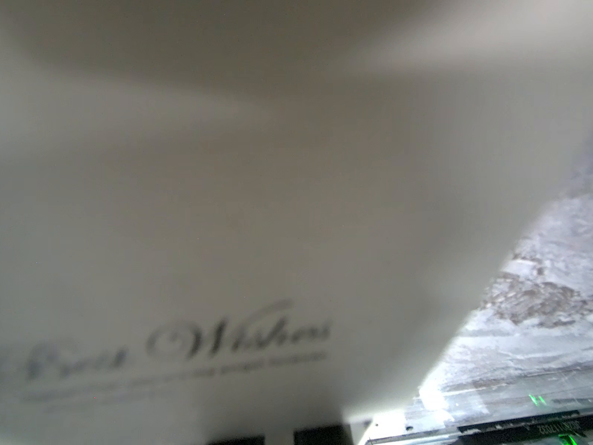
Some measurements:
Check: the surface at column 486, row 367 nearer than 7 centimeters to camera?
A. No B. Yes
A
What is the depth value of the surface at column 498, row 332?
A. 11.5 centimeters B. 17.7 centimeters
A
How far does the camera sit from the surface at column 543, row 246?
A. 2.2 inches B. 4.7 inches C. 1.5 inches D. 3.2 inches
D
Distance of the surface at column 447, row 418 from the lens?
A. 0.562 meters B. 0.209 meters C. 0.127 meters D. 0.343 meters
B
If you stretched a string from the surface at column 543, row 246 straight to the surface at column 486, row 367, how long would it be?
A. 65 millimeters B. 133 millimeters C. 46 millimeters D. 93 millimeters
D
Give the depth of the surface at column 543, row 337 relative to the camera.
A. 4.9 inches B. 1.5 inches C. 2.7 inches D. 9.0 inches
A
